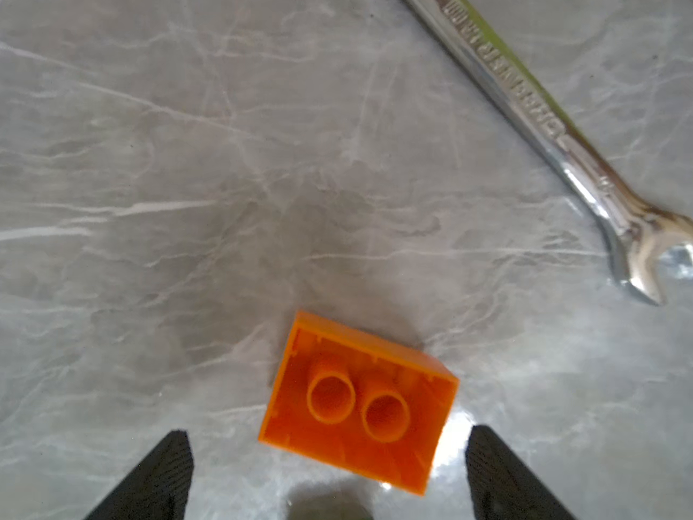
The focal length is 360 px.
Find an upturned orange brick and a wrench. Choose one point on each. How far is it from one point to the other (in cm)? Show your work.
Upturned orange brick: at (357, 405), depth ≈ 10.6 cm
Wrench: at (526, 110), depth ≈ 11.9 cm
Gap across the image ≈ 10.3 cm
Depth gap = 11.9 - 10.6 = 1.3 cm
Distance = √(gap across the image² + depth gap²) = √(10.3² + 1.3²) = 10.4 cm
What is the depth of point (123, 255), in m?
0.118
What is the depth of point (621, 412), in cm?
12.7
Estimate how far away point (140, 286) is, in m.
0.119
